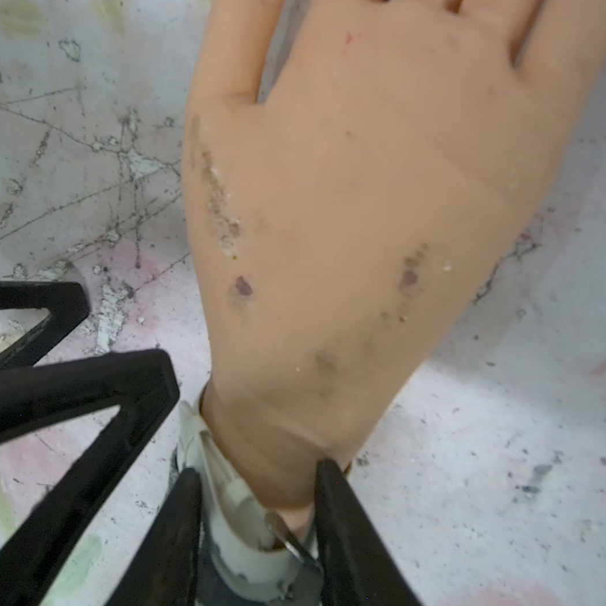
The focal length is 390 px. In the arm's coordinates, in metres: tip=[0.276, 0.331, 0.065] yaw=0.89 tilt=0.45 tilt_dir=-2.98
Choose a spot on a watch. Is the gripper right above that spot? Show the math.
Watch: at (244, 549)
Spot straight below the gripper: (255, 487)
Error right in the image ≈ 0.000 m
Error up in the image ≈ -0.008 m
Image right, in the arm's axes = (cos(yaw), sin(yaw)) = (cos(0.89), sin(0.89)) = (0.629, 0.777)
Image up, in the arm's axes = (-sin(yaw), cos(yaw)) = (-0.777, 0.629)
Move = error right × image right + error up × image up = 0.000 × (0.629, 0.777) + (-0.008) × (-0.777, 0.629) = (0.006, -0.005) m
Goal = tip + move = (0.276, 0.331) + (0.006, -0.005) = (0.282, 0.326) m
Distance to move = √(0.006² + (-0.005)²) = 0.008 m
Lined up (within 0.02 m)? 0.008 < 0.02, so yes
